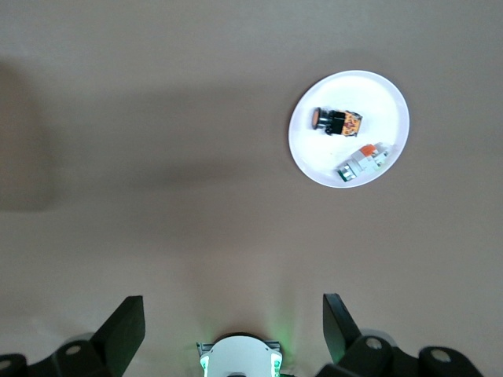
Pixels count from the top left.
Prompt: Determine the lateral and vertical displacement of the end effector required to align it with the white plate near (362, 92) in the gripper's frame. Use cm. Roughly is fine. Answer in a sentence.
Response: To aim the arm at the white plate, jog it 18 cm right and 17 cm up.

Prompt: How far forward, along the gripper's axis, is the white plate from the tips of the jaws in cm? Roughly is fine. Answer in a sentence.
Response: Measured along the approach axis, the fingertips are short of the white plate by 31 cm.

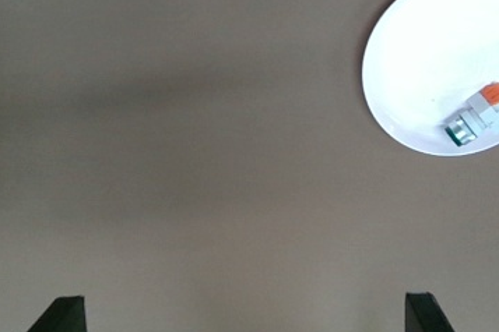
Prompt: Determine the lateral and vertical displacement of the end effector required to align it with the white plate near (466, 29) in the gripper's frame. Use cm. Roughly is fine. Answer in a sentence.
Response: To aim the arm at the white plate near (466, 29), jog it 19 cm right and 9 cm up.

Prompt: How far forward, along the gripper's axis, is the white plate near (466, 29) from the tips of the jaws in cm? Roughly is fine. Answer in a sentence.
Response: Measured along the approach axis, the fingertips are short of the white plate near (466, 29) by 36 cm.

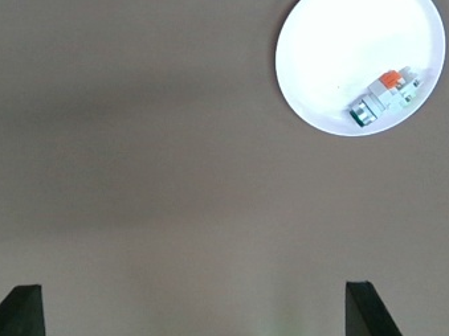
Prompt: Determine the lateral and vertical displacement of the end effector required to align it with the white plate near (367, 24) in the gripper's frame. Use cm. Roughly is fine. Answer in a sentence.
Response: To aim the arm at the white plate near (367, 24), jog it 17 cm right and 10 cm up.

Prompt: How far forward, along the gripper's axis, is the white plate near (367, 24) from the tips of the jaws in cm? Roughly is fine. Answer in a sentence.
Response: Measured along the approach axis, the fingertips are short of the white plate near (367, 24) by 40 cm.

